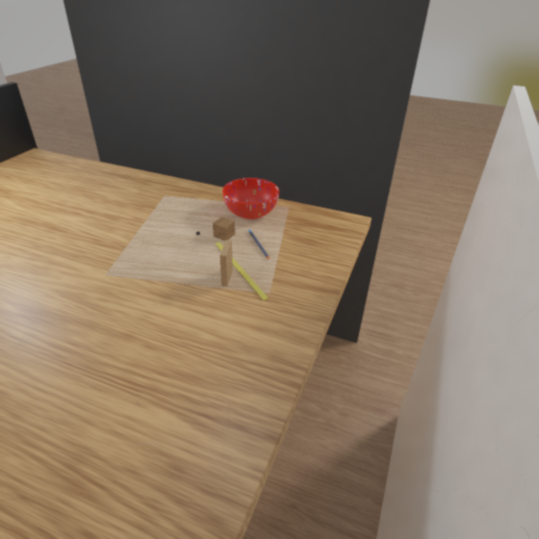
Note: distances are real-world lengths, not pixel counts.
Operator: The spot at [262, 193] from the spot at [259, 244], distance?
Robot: 211 mm
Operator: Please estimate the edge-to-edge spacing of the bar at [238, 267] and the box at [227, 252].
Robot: 8 mm
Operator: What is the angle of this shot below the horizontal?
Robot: 37 degrees
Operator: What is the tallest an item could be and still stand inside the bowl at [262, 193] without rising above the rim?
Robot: 55 mm
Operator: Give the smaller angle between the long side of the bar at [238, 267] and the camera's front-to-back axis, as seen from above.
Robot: 31 degrees
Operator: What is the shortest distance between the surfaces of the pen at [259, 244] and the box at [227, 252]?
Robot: 80 mm
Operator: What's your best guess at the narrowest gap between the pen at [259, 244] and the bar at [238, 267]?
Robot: 62 mm
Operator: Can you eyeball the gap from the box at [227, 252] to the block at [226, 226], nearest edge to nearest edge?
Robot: 107 mm
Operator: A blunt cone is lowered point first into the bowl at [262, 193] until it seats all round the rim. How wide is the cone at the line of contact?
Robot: 131 mm
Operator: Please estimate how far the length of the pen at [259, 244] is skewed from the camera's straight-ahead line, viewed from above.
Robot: 23 degrees
